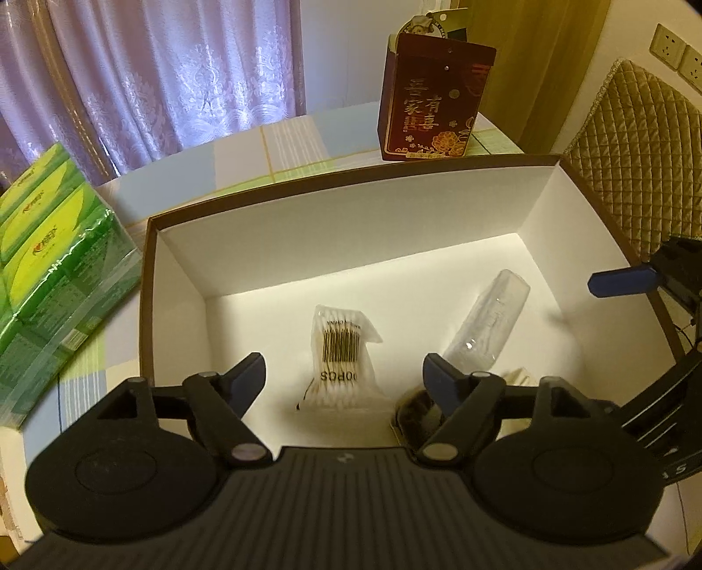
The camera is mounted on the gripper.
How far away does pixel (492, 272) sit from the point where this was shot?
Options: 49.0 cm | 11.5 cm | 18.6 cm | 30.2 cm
30.2 cm
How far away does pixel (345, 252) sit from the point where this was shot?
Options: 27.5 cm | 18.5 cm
27.5 cm
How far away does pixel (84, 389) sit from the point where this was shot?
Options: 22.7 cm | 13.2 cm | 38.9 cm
22.7 cm
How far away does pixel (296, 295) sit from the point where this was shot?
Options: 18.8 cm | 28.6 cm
28.6 cm
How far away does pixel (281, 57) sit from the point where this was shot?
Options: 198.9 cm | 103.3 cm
103.3 cm
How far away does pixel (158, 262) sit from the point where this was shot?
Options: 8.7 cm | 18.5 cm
18.5 cm
